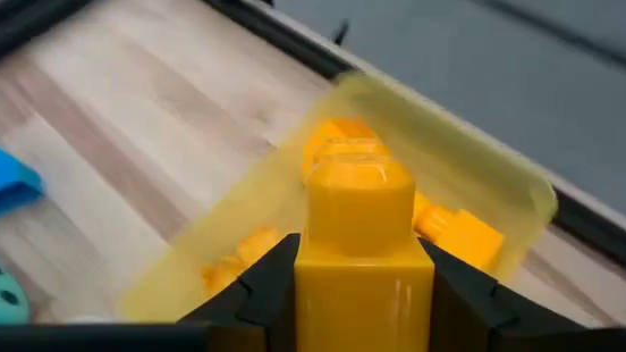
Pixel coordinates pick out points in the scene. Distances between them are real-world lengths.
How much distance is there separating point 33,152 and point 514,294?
445 mm

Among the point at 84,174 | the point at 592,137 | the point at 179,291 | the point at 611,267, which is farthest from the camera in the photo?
the point at 592,137

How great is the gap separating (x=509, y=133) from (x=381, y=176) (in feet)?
4.830

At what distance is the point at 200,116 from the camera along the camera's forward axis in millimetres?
386

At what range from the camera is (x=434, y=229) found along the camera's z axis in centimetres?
27.8

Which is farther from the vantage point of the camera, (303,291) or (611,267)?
(611,267)

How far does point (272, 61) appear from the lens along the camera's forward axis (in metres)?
0.416

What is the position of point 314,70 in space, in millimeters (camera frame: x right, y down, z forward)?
(2, -114, 405)

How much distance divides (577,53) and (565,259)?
64.73 inches

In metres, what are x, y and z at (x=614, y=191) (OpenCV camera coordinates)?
(1.026, 0.052, 1.221)

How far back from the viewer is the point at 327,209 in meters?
0.084

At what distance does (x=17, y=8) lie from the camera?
1.559 feet

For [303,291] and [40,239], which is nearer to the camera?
[303,291]

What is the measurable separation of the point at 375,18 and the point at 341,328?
5.941ft

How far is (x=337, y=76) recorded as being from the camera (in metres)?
0.385

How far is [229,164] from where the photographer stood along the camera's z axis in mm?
355

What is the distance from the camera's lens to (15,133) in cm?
38.9

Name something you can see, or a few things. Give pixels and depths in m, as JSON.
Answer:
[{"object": "yellow brick", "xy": [357, 254], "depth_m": 0.084}]
